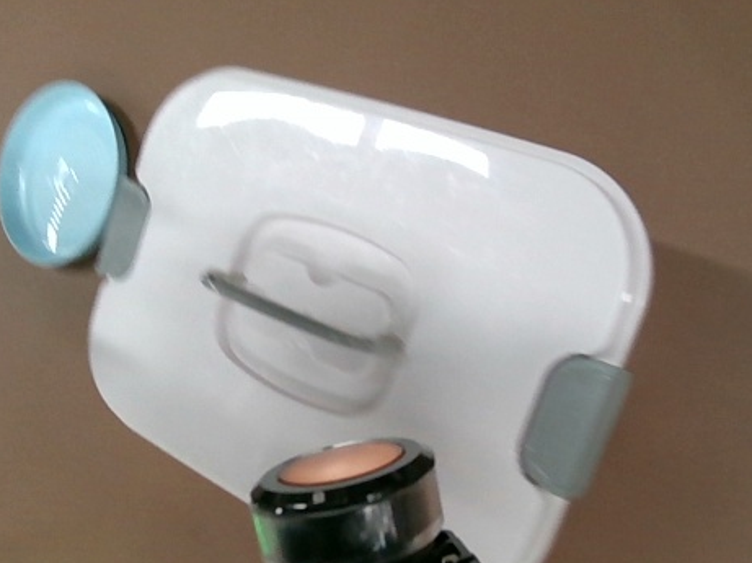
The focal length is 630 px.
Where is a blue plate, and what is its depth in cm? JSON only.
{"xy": [62, 152], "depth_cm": 65.1}
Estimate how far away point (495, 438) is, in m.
0.307
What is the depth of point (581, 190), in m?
0.291
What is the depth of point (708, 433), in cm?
40.9
